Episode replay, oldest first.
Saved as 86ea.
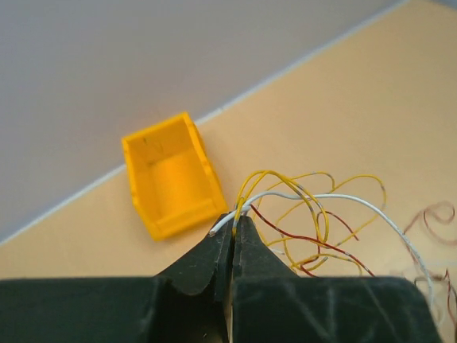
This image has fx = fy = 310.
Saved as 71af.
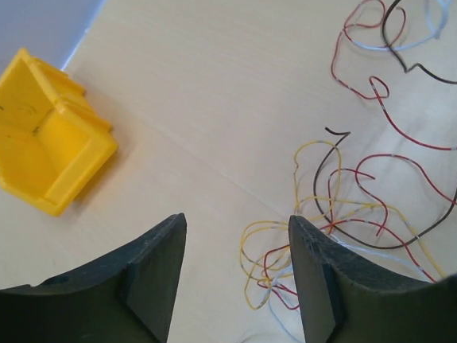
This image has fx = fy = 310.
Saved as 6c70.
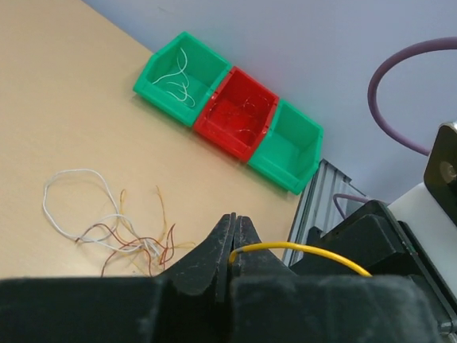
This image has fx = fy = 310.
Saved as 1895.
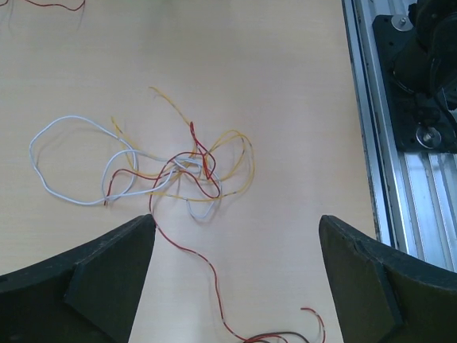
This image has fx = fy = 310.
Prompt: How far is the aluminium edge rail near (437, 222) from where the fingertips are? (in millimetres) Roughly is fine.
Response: approximately 275 mm

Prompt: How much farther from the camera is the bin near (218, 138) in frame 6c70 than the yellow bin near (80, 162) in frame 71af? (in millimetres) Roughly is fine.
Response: 212 mm

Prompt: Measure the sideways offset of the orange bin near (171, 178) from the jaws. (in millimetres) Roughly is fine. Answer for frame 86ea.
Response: 130 mm to the left

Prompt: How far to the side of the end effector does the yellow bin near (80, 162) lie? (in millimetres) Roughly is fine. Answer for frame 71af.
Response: 189 mm to the left

